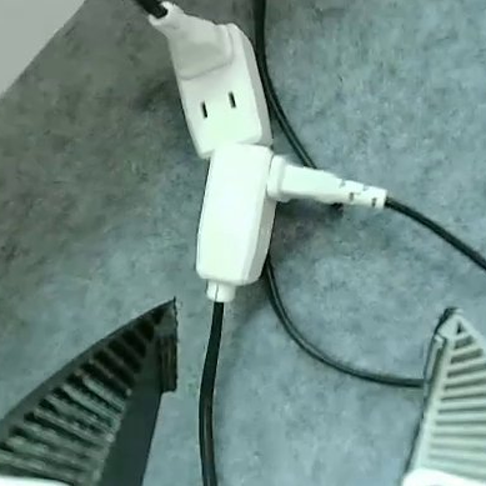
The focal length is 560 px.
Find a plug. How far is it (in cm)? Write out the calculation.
Location: (216, 69)
Endpoints: (179, 88), (255, 60)
Size in pixels = √((255 − 179)² + (88 − 60)²) = 81 px
Real size ≈ 3.1 cm
Distance from the camera = focal length × real size / size in pixels = 560 × 3.1 / 81 = 21.4 cm
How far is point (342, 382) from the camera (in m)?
0.198
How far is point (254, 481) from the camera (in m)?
0.203
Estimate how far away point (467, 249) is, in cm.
18.2
